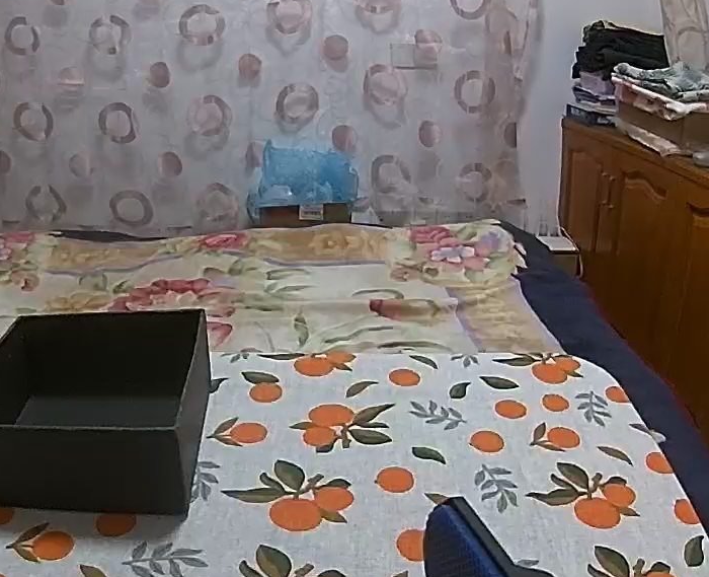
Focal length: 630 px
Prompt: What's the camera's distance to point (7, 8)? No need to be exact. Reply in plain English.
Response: The z-distance from the camera to point (7, 8) is 183 cm.

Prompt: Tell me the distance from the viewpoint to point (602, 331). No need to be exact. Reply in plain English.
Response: Point (602, 331) is at a depth of 114 cm.

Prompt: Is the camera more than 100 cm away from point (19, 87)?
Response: Yes

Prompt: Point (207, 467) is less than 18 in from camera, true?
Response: Yes

